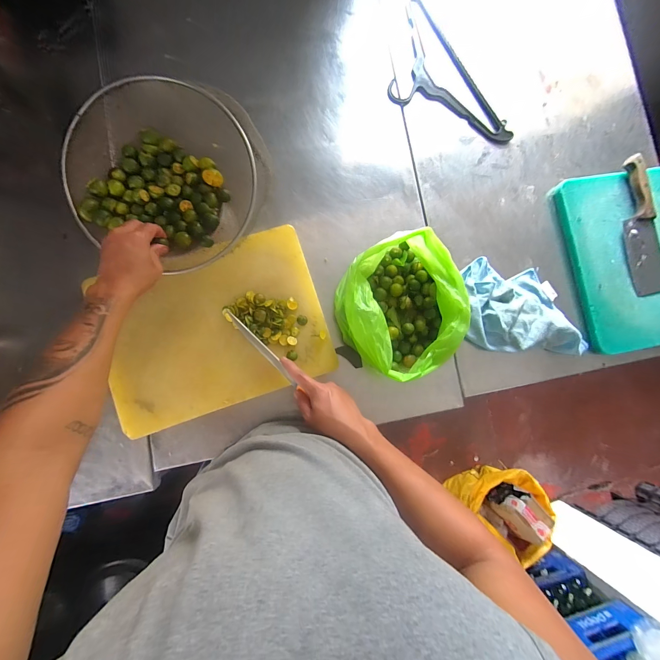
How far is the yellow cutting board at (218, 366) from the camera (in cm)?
55.0
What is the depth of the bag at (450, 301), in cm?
55.1
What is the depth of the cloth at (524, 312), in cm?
61.2
